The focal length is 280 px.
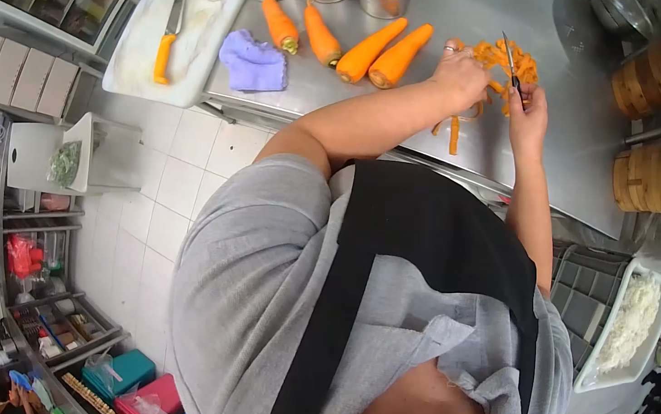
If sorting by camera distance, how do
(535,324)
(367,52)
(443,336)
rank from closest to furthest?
(443,336) → (535,324) → (367,52)

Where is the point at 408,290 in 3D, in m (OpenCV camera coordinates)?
(0.049, 0.052, 0.164)

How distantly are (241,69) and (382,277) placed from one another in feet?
1.539

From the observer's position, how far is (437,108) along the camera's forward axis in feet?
1.112

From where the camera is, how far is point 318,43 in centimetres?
44.3

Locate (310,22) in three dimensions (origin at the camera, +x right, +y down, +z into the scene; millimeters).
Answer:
(-34, -354, 452)

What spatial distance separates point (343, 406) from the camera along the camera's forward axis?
11.2 cm

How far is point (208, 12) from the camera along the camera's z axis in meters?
0.487

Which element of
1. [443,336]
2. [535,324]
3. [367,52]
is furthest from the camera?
[367,52]

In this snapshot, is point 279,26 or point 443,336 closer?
point 443,336

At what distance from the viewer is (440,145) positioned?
459mm

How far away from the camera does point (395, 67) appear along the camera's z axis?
422 mm

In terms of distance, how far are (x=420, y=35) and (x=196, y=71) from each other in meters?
0.467

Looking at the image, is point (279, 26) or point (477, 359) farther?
point (279, 26)

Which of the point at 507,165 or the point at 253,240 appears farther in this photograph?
the point at 507,165

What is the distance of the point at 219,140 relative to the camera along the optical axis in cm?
138.6

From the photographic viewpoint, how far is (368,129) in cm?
31.5

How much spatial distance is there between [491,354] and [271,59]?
0.545 m

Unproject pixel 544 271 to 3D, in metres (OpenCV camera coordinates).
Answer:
(0.311, 0.100, 0.309)

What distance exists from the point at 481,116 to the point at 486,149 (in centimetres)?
6.3

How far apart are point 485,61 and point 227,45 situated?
1.730 feet

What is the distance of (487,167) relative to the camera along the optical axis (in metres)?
0.458

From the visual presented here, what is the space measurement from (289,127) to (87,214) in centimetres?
230.4
